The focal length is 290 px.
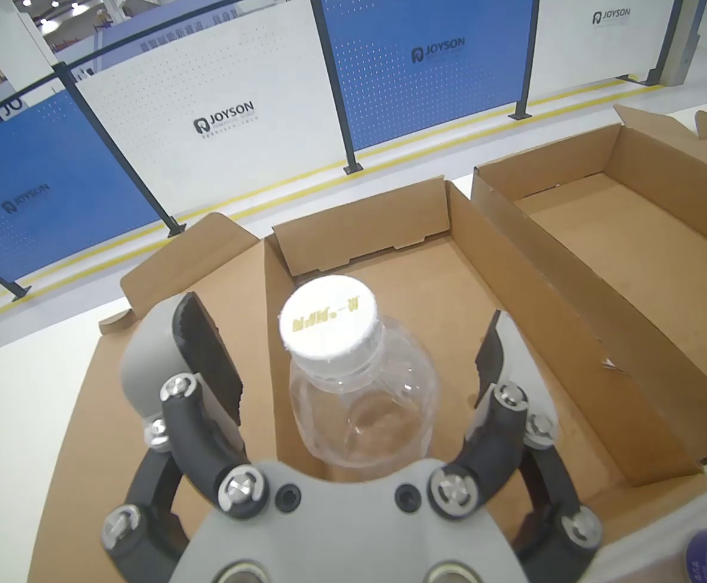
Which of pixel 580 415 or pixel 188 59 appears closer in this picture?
pixel 580 415

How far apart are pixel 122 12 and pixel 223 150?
3.819 feet

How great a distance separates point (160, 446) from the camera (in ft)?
0.262

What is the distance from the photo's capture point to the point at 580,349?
0.197 metres

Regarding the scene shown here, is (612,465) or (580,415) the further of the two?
(580,415)

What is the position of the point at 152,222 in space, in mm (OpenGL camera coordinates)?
(-1577, 540, -2164)

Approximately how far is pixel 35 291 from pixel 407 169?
10.272 feet

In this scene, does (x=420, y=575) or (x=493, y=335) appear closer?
(x=420, y=575)

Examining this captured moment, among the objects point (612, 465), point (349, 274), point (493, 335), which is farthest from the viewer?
point (349, 274)

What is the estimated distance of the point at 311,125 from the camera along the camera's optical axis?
2013 millimetres

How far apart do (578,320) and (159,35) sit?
237.4 cm

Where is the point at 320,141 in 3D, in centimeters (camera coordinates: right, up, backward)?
(-24.5, 111.5, -210.7)

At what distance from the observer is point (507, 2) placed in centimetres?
174.0

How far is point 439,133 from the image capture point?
7.553 feet

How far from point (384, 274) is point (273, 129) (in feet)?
6.750

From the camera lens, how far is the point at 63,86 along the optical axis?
1.485m

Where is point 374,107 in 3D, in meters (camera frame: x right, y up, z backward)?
(0.148, 1.324, -2.037)

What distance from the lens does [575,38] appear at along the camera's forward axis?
6.462 ft

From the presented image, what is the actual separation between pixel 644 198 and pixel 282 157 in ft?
7.145

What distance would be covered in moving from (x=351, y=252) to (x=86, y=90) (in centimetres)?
226.3

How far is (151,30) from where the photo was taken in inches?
58.76

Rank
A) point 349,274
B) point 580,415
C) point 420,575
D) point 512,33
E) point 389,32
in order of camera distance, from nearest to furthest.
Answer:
point 420,575 → point 580,415 → point 349,274 → point 389,32 → point 512,33

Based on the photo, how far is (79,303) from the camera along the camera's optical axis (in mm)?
1881
